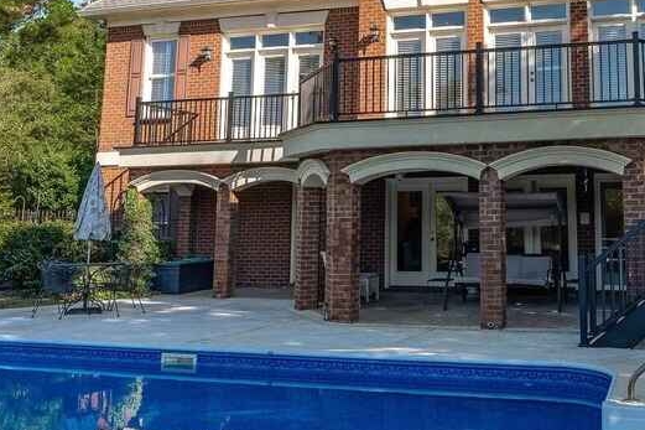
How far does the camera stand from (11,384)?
10105 mm

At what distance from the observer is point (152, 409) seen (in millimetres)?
8521

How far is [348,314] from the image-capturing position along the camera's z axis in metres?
11.7

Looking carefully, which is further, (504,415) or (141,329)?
(141,329)

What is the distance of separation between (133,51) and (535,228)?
34.8ft

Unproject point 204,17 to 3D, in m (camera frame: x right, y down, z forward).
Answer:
(-2.70, -4.73, 16.91)

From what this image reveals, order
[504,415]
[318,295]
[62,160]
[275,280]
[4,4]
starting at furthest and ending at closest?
[4,4]
[62,160]
[275,280]
[318,295]
[504,415]

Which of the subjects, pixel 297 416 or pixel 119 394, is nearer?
pixel 297 416

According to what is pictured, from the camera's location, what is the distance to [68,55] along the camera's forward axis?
28936 mm

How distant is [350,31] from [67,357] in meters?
8.24

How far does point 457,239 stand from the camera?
1505 cm

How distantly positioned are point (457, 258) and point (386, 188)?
2.21 meters

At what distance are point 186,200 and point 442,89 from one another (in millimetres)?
7811

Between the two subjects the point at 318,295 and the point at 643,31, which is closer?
the point at 643,31

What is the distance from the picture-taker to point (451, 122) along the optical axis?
10.3 metres

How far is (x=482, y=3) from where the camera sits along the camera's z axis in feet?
42.1

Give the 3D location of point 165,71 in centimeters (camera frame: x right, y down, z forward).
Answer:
(-366, -356, 1761)

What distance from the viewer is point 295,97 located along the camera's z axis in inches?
619

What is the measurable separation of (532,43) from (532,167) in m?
3.74

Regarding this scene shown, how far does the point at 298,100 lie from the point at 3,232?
756cm

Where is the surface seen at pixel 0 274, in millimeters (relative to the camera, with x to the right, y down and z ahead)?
(-6881, 1152, 17644)

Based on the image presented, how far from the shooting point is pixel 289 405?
324 inches

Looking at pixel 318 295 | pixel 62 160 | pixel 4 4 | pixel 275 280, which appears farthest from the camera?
pixel 4 4
